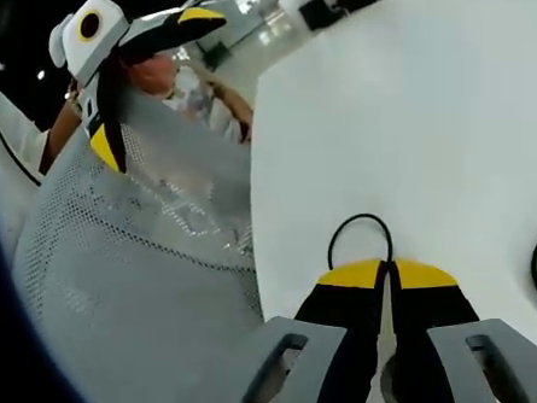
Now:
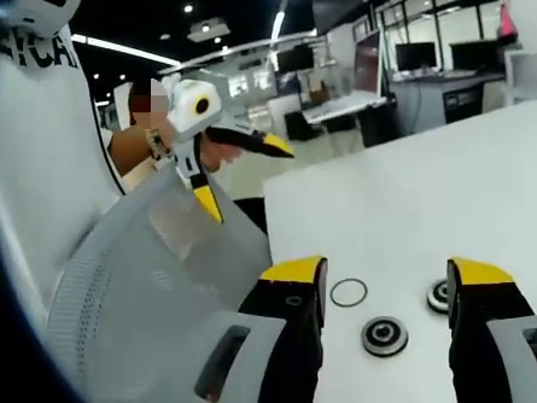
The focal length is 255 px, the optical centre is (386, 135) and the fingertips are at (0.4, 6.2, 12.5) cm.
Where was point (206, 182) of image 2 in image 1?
[107, 122]
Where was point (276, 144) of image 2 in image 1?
[199, 15]
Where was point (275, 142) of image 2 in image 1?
[197, 14]
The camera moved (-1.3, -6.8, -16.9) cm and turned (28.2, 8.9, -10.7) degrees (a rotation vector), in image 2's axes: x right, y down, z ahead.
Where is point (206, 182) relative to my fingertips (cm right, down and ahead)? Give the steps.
In image 1: (107, 122)
Lens distortion: too large to triangulate
Estimated depth ≈ 24.0 cm
Right of the camera ≈ -20.9 cm
Down from the camera ≈ 5.5 cm
Offset = (right, down, depth) - fingertips = (-20.9, 5.5, 24.0) - (0.4, 6.2, 12.5) = (-21.3, -0.7, 11.5) cm
Between the fingers? no
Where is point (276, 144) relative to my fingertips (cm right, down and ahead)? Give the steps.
In image 1: (199, 15)
Lens distortion: too large to triangulate
Estimated depth ≈ 33.1 cm
Right of the camera ≈ -15.2 cm
Down from the camera ≈ 1.2 cm
Offset = (right, down, depth) - fingertips = (-15.2, 1.2, 33.1) - (0.4, 6.2, 12.5) = (-15.6, -5.0, 20.6) cm
Between the fingers? no
